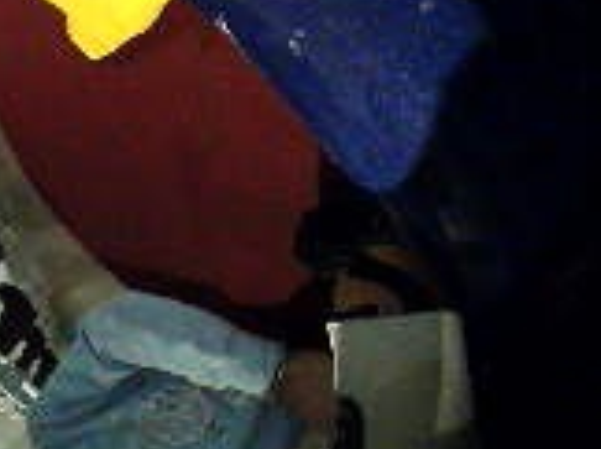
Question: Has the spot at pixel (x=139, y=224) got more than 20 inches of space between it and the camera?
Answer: No.

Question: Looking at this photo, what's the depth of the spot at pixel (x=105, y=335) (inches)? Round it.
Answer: 14

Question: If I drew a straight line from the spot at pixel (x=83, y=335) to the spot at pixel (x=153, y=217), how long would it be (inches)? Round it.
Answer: 10

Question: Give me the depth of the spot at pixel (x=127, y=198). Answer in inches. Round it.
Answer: 11

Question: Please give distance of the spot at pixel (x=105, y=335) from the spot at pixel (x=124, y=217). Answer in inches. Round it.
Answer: 8

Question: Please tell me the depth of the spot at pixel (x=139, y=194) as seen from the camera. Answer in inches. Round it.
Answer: 11

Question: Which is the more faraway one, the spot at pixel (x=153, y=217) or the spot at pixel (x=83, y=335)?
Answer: spot at pixel (x=83, y=335)

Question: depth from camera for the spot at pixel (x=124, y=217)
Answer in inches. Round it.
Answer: 12

